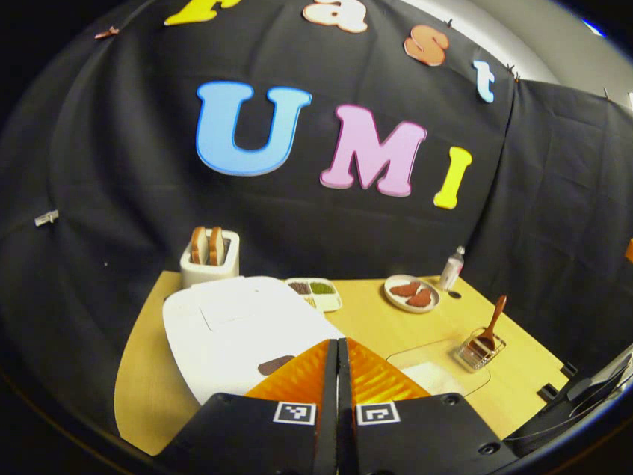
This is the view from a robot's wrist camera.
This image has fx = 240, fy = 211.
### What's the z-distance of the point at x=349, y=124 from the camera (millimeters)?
658

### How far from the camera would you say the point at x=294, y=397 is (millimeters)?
79

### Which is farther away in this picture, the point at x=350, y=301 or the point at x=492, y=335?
point at x=350, y=301

